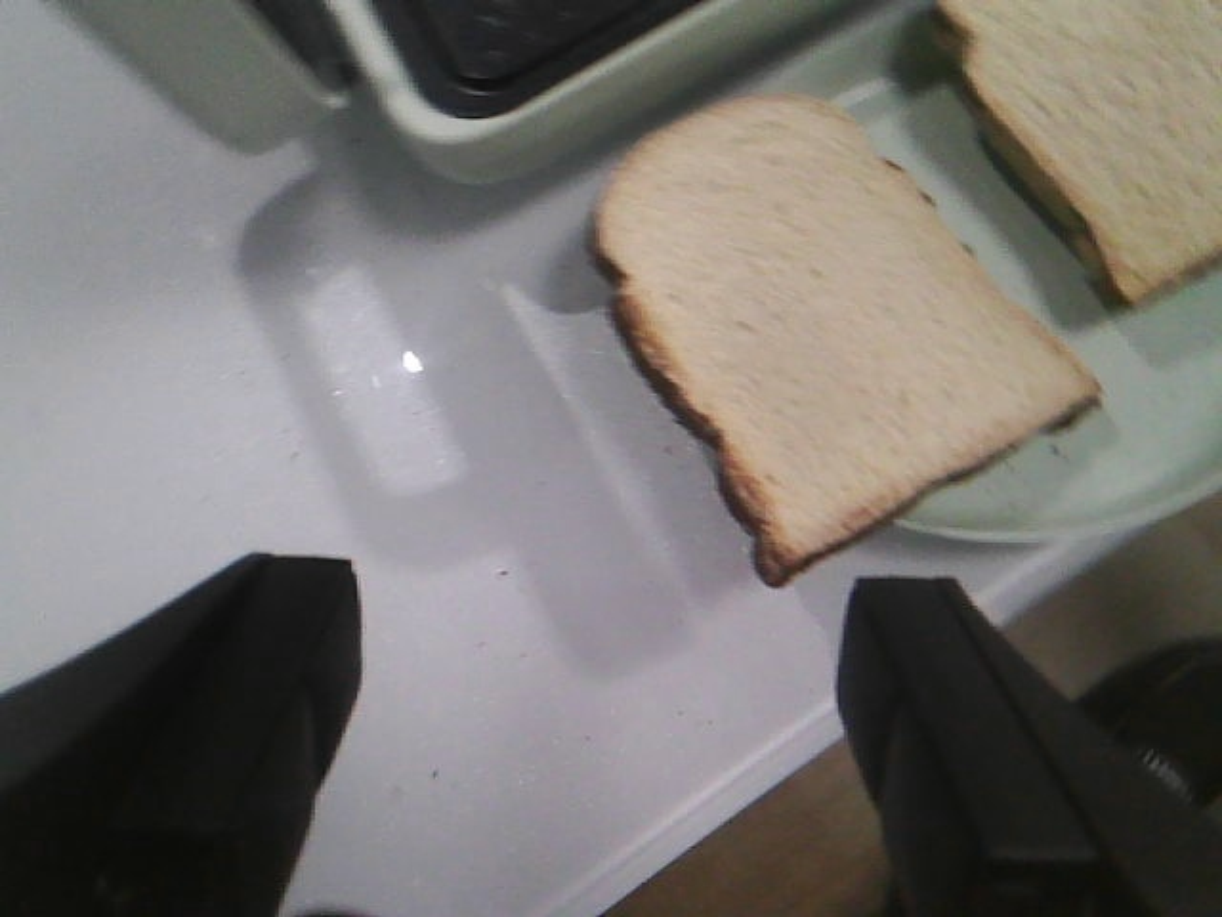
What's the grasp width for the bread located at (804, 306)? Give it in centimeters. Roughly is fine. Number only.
10
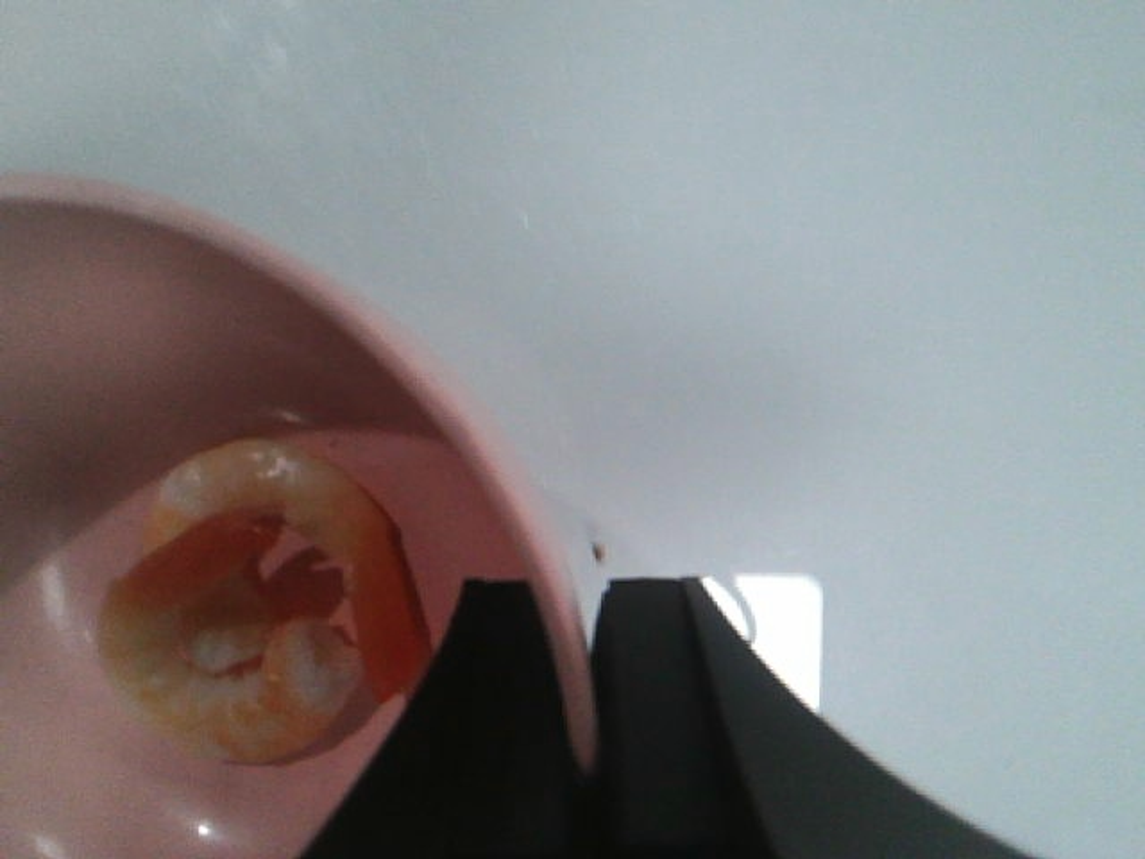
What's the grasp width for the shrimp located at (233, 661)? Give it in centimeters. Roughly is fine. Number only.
6
